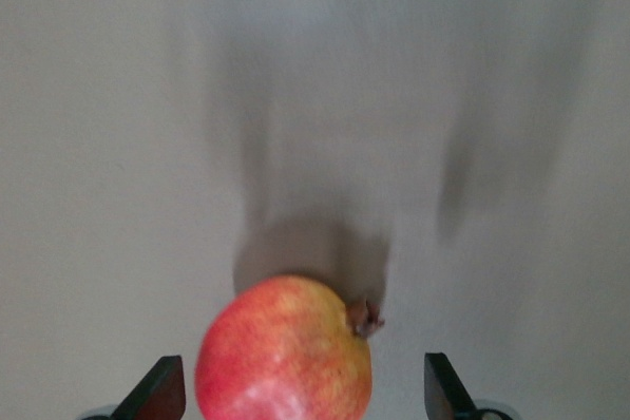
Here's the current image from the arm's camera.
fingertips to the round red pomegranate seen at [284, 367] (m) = 0.016
